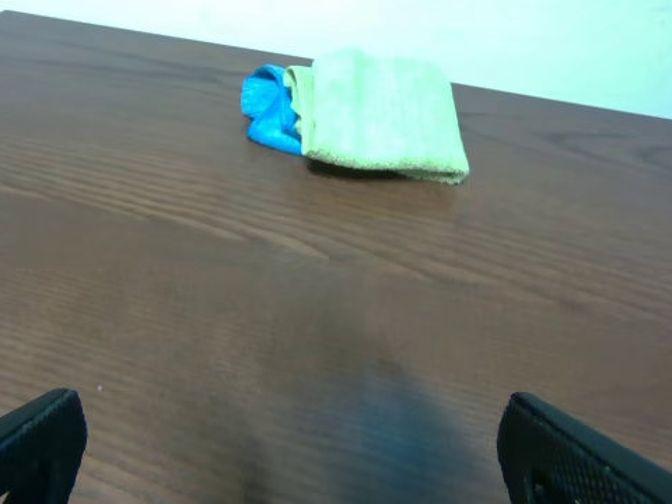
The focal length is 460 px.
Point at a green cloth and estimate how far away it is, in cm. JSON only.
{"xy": [373, 105], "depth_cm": 38.1}
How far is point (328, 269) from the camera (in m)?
0.318
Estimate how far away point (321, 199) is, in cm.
37.5
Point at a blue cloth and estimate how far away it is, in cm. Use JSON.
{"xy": [266, 109], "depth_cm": 42.3}
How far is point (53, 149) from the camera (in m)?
0.402
